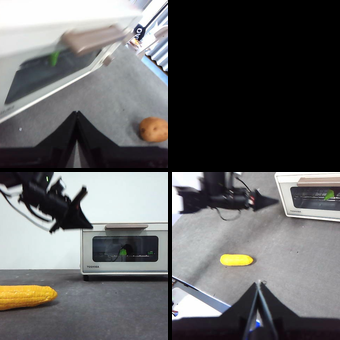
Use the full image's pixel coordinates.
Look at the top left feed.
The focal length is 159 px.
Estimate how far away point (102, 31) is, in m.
0.216
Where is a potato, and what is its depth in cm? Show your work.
Pixel: (155, 129)
Edges: (155, 117), (155, 142)
Size in pixels = 142 − 117 = 25 px
Real size ≈ 6.1 cm
Depth = focal length × real size ÷ size in pixels = 159 × 6.1 ÷ 25 = 38.8 cm
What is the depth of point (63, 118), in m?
0.336
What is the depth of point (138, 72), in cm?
65.5
